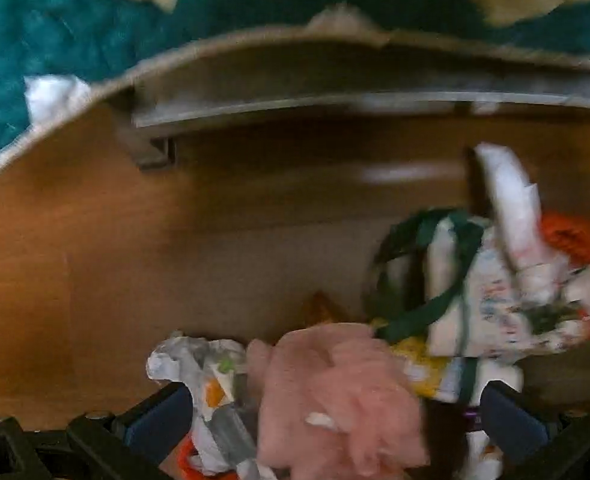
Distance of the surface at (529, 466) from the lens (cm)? It's roughly 6.5 cm from the lens.
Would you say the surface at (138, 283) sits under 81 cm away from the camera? yes
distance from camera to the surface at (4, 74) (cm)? That's 14.3 cm.
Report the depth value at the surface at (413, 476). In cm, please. Looks like 35.8 cm.
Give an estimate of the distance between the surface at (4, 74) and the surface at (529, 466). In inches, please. About 8.1 in apart.
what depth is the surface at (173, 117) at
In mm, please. Looks like 292 mm.
